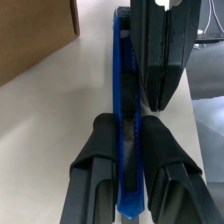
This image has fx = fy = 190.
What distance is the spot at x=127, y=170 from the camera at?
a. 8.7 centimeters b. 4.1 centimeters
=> a.
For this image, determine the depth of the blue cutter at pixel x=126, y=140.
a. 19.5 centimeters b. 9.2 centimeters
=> b.
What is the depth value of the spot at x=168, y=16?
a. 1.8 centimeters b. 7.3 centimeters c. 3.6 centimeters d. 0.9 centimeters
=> b.
